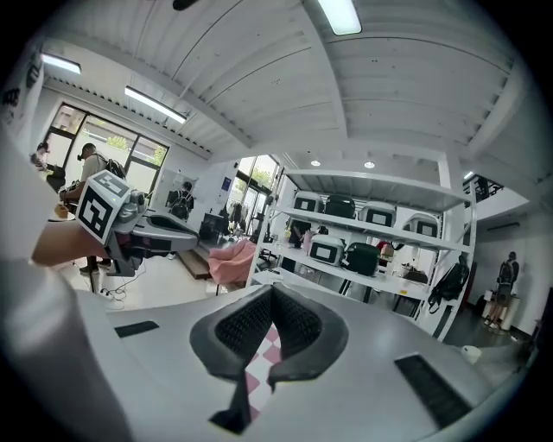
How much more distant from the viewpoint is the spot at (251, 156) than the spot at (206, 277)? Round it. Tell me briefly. Roughly 0.8 m.
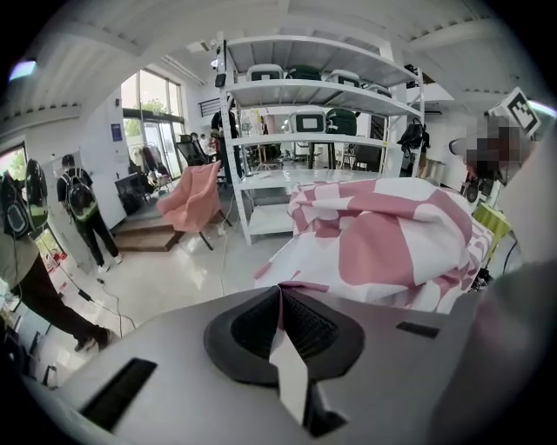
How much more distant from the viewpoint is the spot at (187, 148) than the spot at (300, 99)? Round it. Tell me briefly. Roughly 0.8 m.
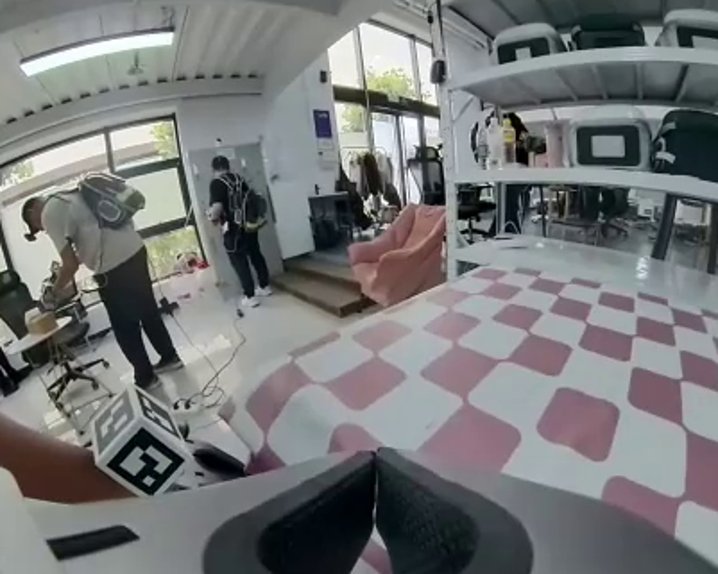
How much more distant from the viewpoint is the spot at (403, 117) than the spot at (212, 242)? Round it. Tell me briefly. Roughly 2.0 m.
